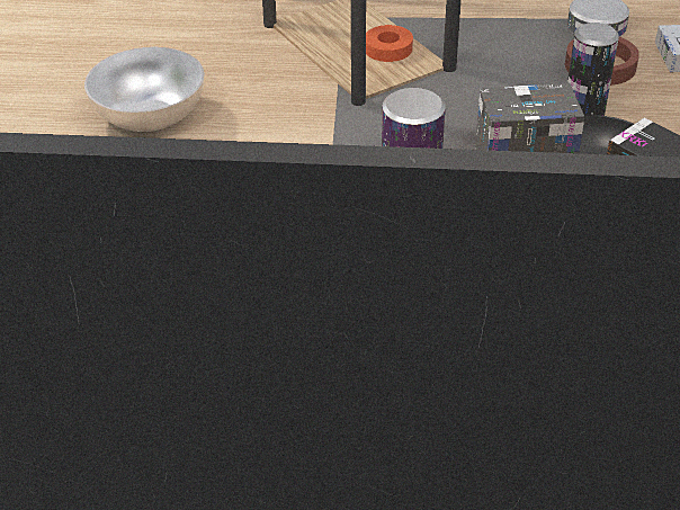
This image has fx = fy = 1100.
The can at (x=598, y=12) — depth? Give it in cm.
159 cm
What depth would a depth sensor at the camera report for the bowl at (x=145, y=88)? Give it in cm.
151 cm
what is distance of the surface at (x=360, y=190) to the camera
Give it in cm.
66 cm
